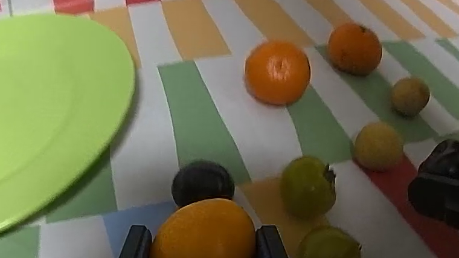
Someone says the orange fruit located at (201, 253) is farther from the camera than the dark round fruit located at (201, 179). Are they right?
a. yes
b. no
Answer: b.
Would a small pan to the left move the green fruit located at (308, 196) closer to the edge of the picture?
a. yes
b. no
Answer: a.
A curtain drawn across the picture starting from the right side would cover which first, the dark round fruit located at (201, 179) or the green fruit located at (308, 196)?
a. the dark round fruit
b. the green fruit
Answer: b.
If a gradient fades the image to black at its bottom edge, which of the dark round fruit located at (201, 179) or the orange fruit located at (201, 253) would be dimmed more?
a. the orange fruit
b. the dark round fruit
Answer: a.
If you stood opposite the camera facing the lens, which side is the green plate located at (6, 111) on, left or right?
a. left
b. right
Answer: b.
